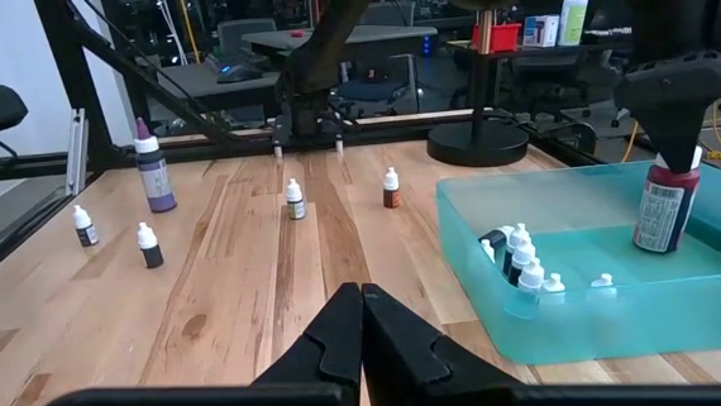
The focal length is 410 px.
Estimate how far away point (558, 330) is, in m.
0.26
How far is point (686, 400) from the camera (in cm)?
3.5
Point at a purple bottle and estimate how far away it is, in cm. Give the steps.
Pixel: (153, 170)
Endpoints: (139, 117), (164, 212)
Apparent size = √((164 − 139)² + (212 − 117)²) = 98 px
Actual size ≈ 12.4 cm
Depth = focal length × actual size / apparent size = 410 × 12.4 / 98 = 51.9 cm
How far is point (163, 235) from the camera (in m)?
0.49
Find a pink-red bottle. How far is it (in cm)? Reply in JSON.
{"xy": [669, 190], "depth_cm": 35.0}
